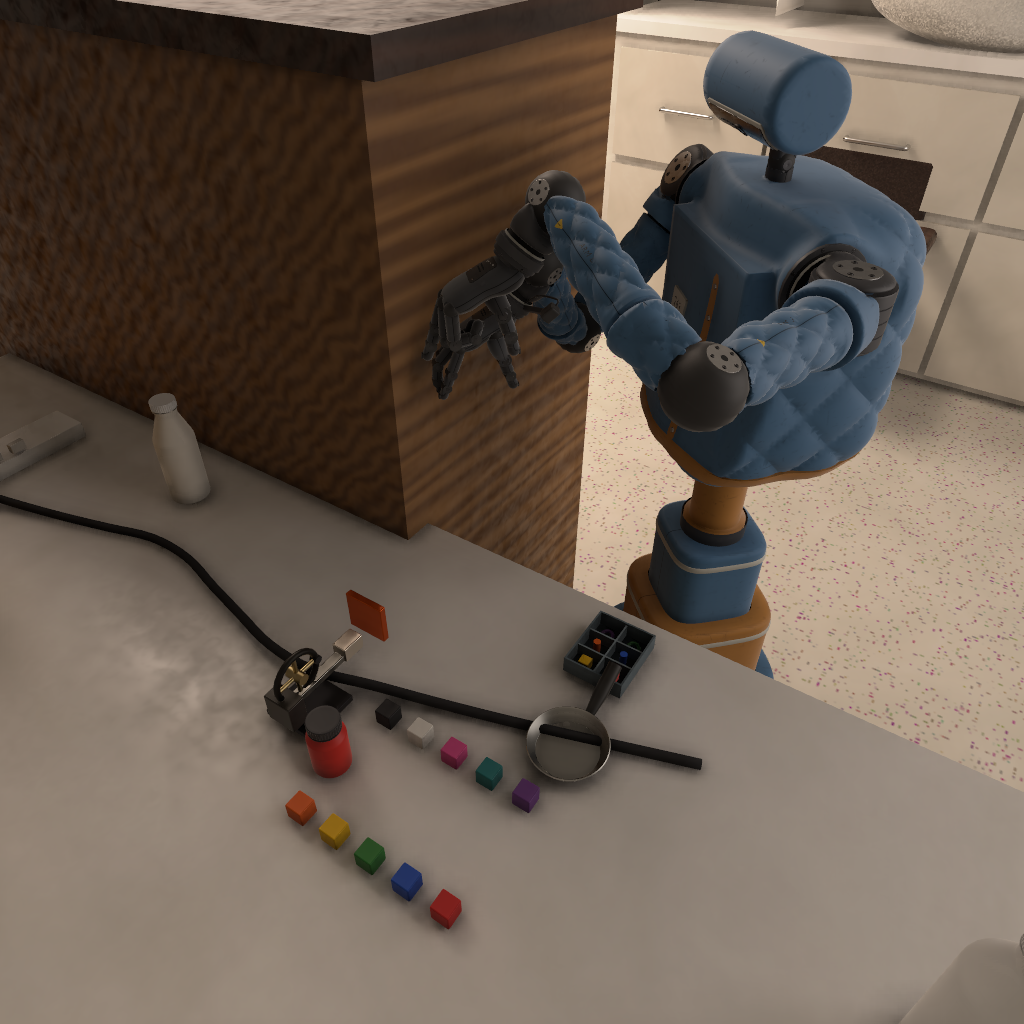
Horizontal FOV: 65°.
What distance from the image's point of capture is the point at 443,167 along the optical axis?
1.20m

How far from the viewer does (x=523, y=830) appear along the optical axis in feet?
3.48

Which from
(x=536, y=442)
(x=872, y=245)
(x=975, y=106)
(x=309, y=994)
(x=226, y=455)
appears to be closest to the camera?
(x=309, y=994)

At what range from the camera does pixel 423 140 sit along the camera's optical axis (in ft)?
3.75

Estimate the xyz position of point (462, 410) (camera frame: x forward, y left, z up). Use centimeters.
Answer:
(150.0, 9.3, 19.0)

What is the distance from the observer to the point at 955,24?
115.86 inches

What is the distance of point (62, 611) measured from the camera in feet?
4.45

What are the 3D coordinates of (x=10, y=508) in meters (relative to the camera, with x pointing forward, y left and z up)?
(1.566, 0.981, 0.007)

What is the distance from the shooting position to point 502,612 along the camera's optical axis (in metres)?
1.36

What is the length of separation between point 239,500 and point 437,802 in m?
0.79

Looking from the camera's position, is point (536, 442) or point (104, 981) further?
point (536, 442)

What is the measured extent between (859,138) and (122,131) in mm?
2964

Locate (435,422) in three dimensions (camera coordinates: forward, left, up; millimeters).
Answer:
(1436, 137, 161)

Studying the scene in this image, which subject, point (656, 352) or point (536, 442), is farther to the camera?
point (536, 442)

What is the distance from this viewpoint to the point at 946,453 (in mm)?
3235

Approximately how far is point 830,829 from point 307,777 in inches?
28.03

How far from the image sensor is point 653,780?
1.12m

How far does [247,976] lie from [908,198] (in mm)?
3543

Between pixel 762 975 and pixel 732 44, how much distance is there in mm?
1186

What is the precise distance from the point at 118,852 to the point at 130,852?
0.051 feet

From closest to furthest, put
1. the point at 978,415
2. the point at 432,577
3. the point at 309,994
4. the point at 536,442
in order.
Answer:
the point at 309,994
the point at 432,577
the point at 536,442
the point at 978,415

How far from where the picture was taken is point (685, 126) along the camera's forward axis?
3613mm
